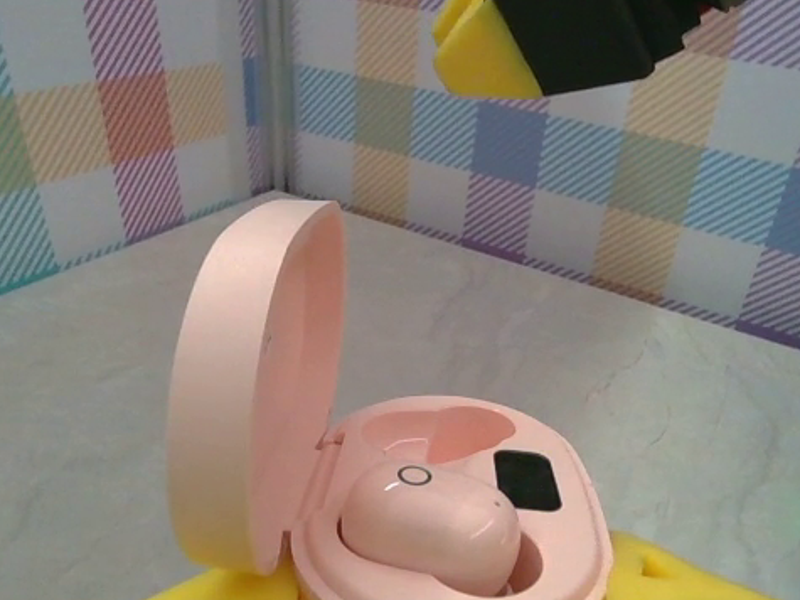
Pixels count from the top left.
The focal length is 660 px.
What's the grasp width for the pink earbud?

approximately 0.012 metres

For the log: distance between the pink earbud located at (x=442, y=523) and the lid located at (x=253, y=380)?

approximately 0.027 metres

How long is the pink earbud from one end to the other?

approximately 0.020 metres

